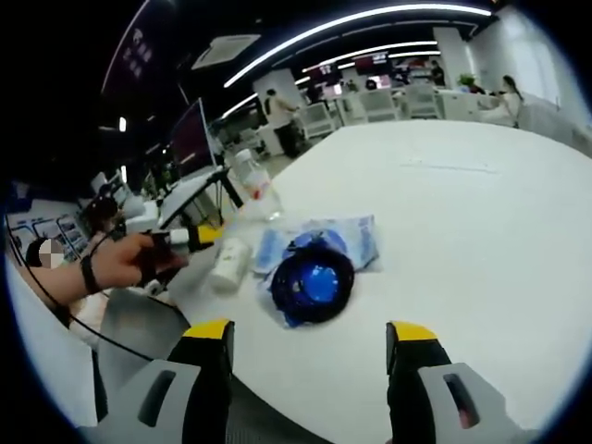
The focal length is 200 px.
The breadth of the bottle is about 56 mm.
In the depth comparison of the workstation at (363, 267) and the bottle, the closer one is the workstation.
